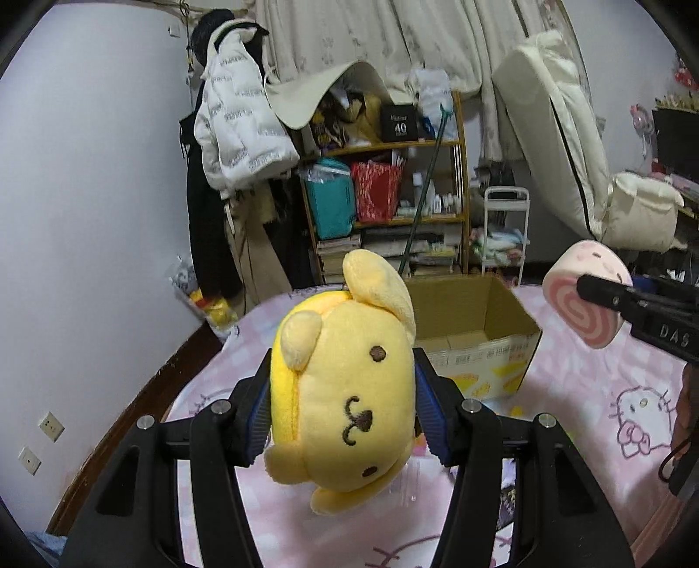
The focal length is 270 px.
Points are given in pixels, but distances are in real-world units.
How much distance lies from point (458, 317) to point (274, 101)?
37.59 inches

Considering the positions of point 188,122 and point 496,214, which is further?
point 496,214

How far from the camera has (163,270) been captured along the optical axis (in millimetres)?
997

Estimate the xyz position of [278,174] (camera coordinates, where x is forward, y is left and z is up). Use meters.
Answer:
(0.986, 0.268, 0.436)

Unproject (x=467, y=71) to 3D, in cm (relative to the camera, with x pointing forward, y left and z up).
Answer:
(86.1, -56.6, 98.9)

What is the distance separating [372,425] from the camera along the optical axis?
85mm

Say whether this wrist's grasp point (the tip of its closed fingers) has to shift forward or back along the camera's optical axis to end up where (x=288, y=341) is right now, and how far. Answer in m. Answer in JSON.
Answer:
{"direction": "back", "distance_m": 0.038}

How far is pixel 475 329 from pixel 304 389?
1.310 feet

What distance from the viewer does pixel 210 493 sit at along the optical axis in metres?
0.040

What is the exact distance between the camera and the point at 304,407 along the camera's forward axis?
0.283ft

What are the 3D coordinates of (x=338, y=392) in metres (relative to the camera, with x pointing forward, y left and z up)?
(0.088, 0.003, -0.037)

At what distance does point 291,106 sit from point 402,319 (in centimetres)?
98.7

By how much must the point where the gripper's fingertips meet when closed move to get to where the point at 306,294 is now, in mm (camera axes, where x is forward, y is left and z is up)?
(527, 96, 11)

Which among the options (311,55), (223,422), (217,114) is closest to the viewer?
(223,422)

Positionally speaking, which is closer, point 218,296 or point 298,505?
point 298,505

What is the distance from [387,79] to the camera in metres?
1.036

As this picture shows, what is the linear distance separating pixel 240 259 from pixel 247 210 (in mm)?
215

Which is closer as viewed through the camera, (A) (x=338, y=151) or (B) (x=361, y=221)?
(A) (x=338, y=151)

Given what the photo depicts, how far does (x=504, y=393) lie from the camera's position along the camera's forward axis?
29.2cm

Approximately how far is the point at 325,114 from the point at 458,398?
113.0 centimetres

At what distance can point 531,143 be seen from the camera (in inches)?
30.75

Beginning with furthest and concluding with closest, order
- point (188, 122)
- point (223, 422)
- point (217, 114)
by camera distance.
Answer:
point (188, 122)
point (217, 114)
point (223, 422)

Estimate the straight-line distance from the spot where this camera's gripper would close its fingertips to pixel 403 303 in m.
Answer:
0.043

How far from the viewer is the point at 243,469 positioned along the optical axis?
0.259 m

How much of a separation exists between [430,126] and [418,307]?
2.936 feet

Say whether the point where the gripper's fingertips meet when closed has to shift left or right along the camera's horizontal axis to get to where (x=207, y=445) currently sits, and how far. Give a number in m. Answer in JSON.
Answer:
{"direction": "left", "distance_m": 0.035}

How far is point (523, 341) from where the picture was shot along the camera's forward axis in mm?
242
